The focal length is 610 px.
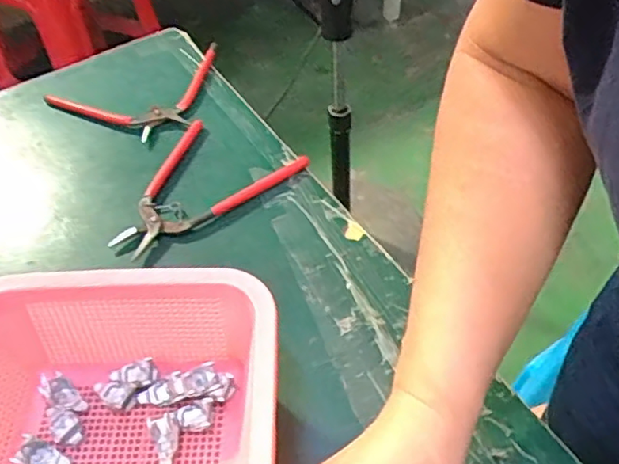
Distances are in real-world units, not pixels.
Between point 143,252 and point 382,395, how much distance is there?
0.207 metres

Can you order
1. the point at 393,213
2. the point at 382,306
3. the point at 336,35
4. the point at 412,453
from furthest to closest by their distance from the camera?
1. the point at 393,213
2. the point at 336,35
3. the point at 382,306
4. the point at 412,453

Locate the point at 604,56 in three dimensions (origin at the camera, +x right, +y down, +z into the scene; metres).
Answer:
(0.101, -0.060, 0.207)

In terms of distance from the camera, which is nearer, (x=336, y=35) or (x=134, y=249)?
(x=134, y=249)

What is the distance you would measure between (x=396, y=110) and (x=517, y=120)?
1407mm

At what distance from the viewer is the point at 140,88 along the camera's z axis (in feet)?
1.931

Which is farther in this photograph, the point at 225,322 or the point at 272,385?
the point at 225,322

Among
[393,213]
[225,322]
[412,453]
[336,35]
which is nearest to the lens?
[412,453]

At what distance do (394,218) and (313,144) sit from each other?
0.986 feet

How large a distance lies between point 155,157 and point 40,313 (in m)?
0.197

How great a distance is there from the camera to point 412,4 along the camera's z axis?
6.478ft

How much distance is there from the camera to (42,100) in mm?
572

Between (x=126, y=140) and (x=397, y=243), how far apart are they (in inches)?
36.64

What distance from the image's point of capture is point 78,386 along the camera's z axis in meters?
0.407

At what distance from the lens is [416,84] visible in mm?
1777

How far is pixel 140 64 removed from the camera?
604 millimetres

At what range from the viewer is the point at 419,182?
148.4 cm

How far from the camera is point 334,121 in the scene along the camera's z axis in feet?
3.577

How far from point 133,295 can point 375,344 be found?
0.161 meters

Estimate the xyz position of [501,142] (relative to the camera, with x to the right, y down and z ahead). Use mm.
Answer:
(98, -46, 309)

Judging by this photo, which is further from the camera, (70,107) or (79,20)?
(79,20)

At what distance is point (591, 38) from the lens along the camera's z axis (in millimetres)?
207

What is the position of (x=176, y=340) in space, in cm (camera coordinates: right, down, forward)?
(-8.5, 6.9, 38.9)
